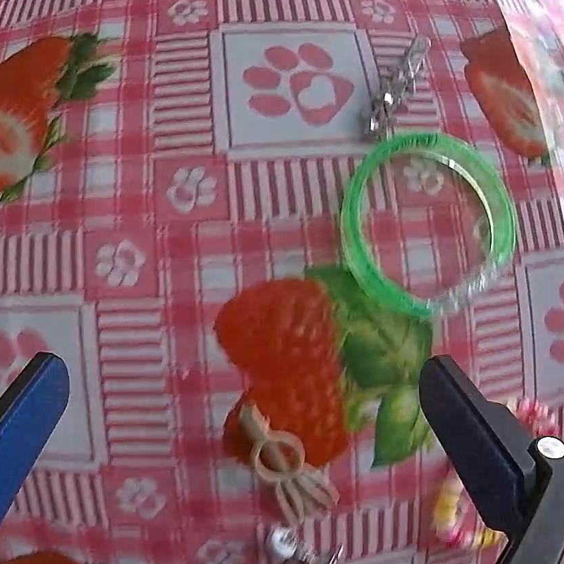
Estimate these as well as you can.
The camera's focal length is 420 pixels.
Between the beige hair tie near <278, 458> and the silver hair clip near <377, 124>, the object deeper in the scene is the silver hair clip.
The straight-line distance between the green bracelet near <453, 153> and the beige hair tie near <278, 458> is 5.8 in.
